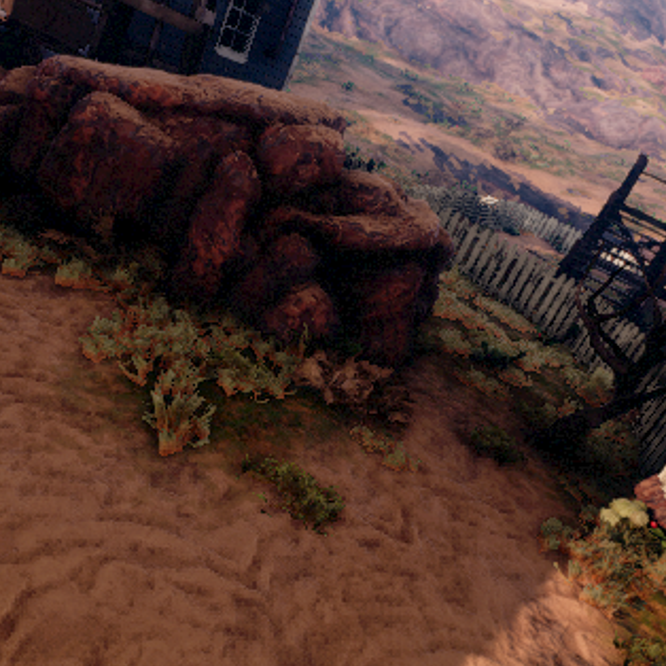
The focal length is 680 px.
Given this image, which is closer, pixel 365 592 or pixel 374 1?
pixel 365 592

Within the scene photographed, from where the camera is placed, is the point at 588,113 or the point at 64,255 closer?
the point at 64,255

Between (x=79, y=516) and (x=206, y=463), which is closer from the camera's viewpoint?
(x=79, y=516)

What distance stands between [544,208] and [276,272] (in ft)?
93.3

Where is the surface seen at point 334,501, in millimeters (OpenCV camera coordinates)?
(-7, 1170, 4522)

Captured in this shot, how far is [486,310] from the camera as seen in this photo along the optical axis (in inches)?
484

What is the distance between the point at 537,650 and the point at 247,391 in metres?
2.82

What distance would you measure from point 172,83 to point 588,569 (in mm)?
5866

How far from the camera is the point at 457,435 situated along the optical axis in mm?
6617

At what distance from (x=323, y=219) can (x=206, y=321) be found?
162 cm

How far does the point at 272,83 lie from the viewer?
61.0 feet

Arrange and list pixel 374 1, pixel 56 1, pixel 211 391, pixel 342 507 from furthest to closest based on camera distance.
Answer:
pixel 374 1
pixel 56 1
pixel 211 391
pixel 342 507

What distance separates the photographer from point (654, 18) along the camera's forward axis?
65.5 meters

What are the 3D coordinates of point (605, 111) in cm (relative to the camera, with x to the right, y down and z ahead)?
(1751, -1400, 4762)

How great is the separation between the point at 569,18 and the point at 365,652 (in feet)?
216

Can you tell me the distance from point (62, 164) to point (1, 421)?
10.9 feet

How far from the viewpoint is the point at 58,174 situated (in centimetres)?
638

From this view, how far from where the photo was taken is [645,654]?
4.49 meters

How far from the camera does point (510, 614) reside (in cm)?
433

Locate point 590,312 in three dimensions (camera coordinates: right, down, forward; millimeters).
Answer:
(2693, -154, 7455)

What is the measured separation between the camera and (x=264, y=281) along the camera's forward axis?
6.79m

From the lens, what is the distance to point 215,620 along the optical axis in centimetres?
317

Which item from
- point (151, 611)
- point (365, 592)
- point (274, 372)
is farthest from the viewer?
point (274, 372)
